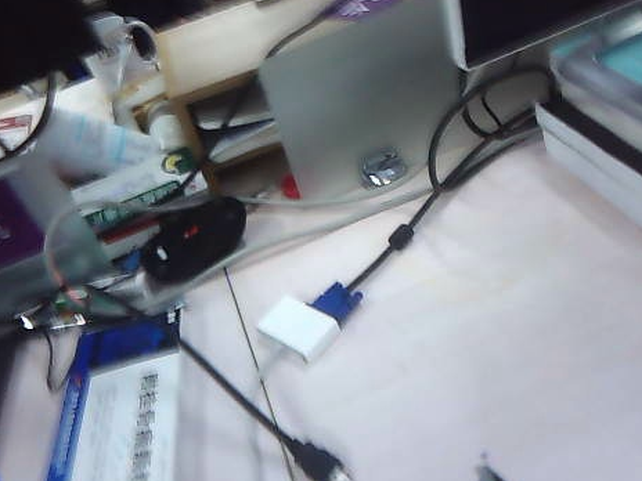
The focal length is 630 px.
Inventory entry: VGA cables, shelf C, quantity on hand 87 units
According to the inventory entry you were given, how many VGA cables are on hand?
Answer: There are 87 units on hand.
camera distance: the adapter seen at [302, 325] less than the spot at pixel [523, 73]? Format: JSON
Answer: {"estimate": true}
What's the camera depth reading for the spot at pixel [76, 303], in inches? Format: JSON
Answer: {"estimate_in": 23}
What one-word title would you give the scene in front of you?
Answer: Workspace
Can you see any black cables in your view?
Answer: Yes, there are black cables in my view.
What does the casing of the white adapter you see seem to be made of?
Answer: Hard plastic
